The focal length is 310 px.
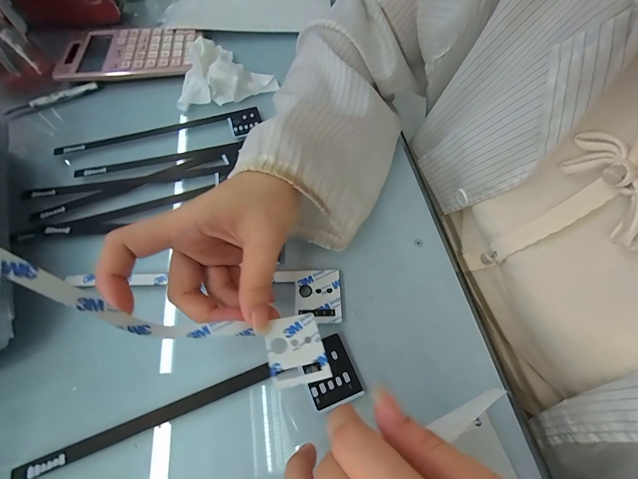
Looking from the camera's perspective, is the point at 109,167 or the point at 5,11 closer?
the point at 109,167

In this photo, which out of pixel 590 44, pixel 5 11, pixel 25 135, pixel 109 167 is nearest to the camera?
pixel 590 44

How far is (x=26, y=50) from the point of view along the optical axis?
383 millimetres

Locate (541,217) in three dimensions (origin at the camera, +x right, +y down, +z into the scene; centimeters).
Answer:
(15.9, -1.5, 22.5)

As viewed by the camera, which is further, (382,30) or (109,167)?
(109,167)

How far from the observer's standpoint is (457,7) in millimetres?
241

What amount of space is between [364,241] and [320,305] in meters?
0.076

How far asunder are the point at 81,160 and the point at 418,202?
1.142ft

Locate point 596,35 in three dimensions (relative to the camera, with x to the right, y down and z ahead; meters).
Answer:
(0.139, -0.102, 0.162)

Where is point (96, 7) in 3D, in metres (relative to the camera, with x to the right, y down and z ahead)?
(-0.318, -0.331, 0.453)

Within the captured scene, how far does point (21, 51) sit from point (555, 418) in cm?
66.0

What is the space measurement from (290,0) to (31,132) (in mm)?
419

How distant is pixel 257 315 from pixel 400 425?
0.101 metres

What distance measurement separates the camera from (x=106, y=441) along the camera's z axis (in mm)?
198

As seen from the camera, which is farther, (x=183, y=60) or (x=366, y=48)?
(x=183, y=60)

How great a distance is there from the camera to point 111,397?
21.6 centimetres

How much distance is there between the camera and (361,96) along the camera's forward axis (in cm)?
25.4

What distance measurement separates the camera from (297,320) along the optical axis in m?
0.212

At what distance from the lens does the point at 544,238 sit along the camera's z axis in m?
0.224

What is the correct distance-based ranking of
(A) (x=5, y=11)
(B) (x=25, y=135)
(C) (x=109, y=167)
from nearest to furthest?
(C) (x=109, y=167), (B) (x=25, y=135), (A) (x=5, y=11)

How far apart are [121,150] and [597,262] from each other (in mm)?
424

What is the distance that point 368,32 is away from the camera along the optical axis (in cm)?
29.7

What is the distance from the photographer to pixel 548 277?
0.731 ft
